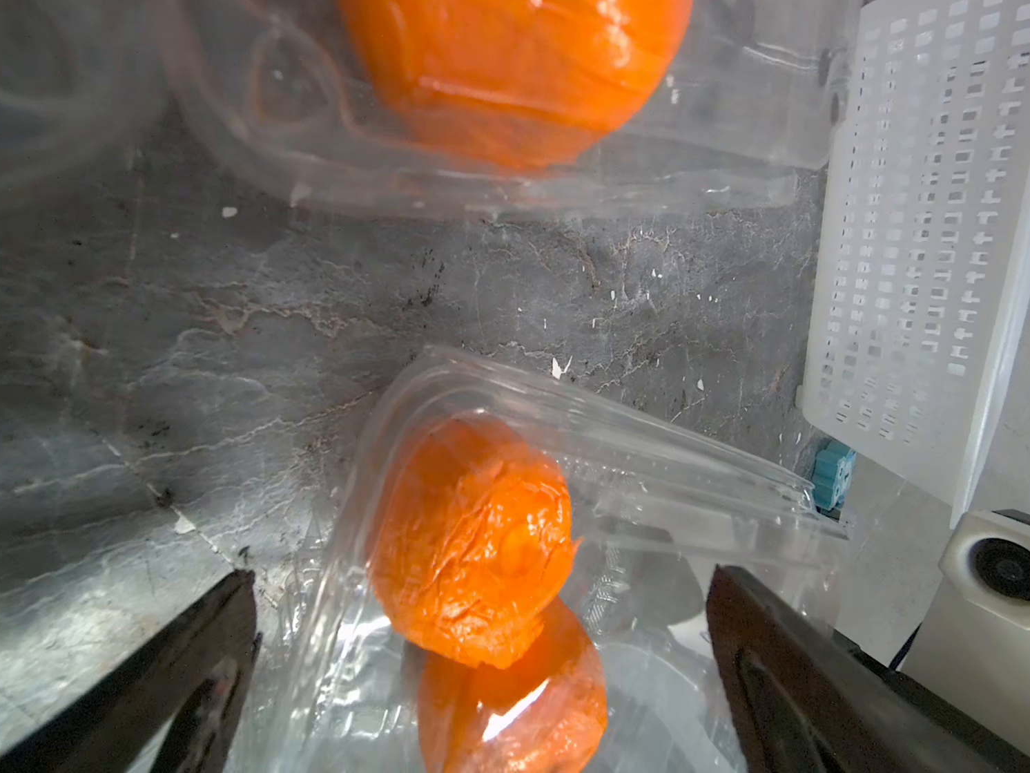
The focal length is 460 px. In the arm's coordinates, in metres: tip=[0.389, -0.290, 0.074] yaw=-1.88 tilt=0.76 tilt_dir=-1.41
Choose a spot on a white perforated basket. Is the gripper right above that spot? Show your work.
White perforated basket: at (950, 141)
Going straight down, the gripper lands at: (362, 499)
Offset right in the picture ≈ 0.323 m
Offset up in the picture ≈ 0.127 m
Picture right, in the arm's axes = (cos(yaw), sin(yaw)) = (cos(-1.88), sin(-1.88)) = (-0.304, -0.953)
Picture up, in the arm's axes = (-sin(yaw), cos(yaw)) = (0.953, -0.304)
Move = offset right × picture right + offset up × picture up = 0.323 × (-0.304, -0.953) + 0.127 × (0.953, -0.304) = (0.023, -0.346) m
Goal = tip + move = (0.389, -0.290) + (0.023, -0.346) = (0.412, -0.636) m
Length of the move = √(0.023² + (-0.346)²) = 0.347 m
Lined up (within 0.02 m)? 0.347 ≥ 0.02, so no
